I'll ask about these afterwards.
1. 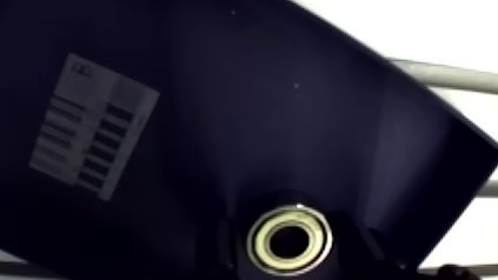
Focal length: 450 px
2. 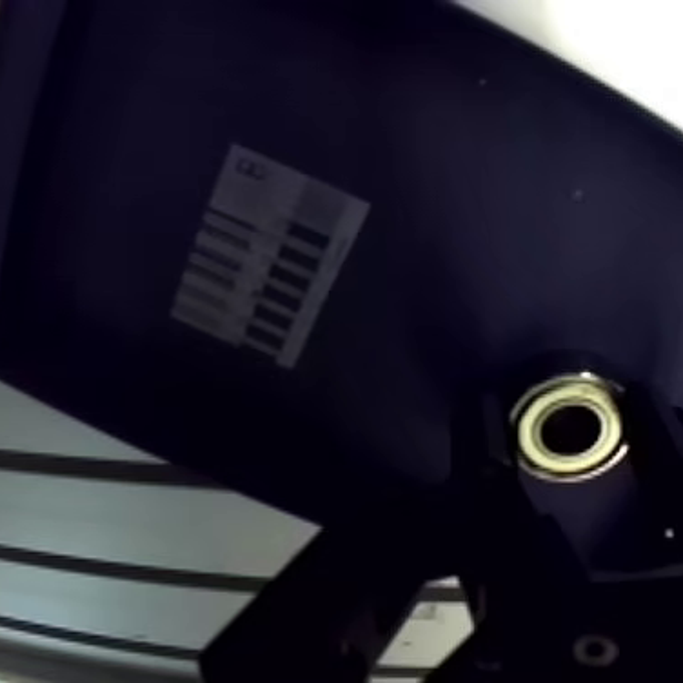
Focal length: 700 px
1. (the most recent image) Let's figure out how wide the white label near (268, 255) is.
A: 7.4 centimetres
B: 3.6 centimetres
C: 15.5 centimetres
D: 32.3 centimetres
B
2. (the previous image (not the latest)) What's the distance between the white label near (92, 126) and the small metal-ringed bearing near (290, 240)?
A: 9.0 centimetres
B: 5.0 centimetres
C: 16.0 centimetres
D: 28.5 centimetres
A
